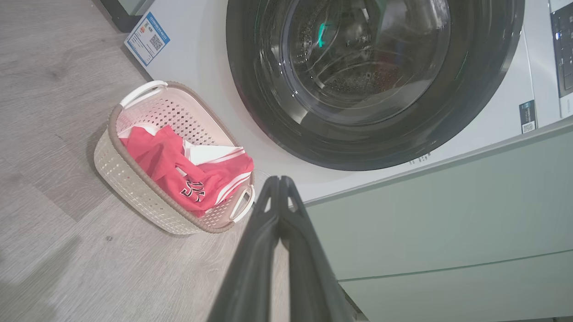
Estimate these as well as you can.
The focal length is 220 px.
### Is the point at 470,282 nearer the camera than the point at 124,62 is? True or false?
False

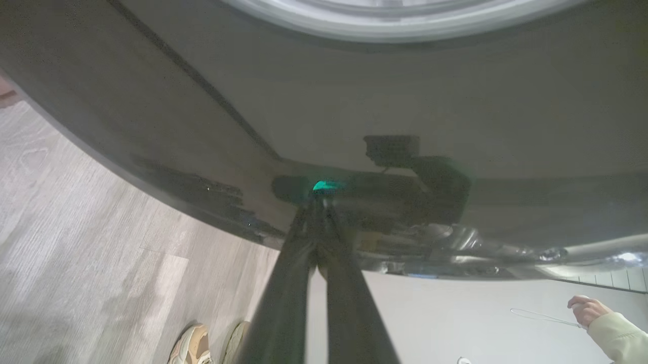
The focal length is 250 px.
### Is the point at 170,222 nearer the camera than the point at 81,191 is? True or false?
False

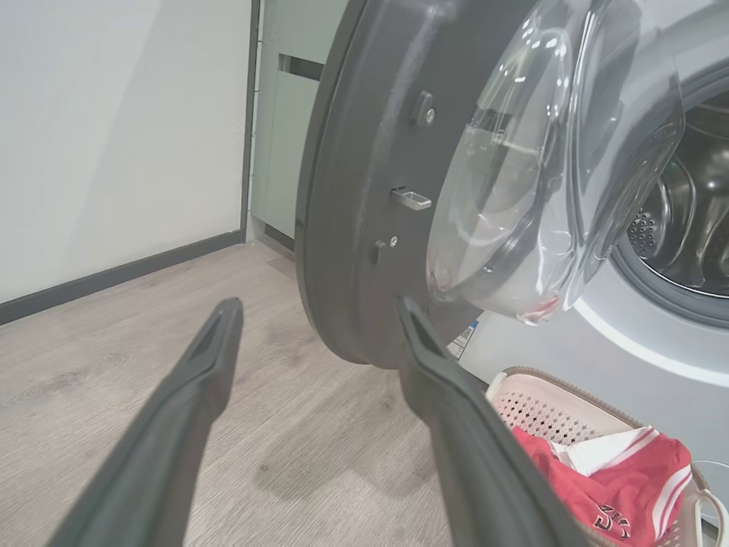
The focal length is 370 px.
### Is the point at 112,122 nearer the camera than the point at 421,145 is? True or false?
False

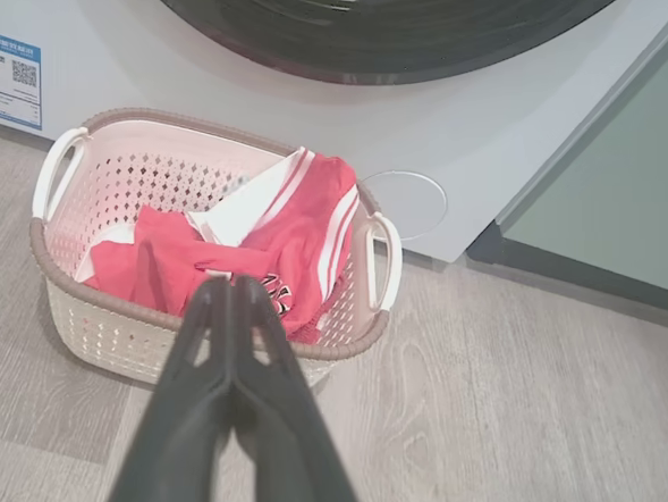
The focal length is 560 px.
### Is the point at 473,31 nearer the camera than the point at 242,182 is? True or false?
True

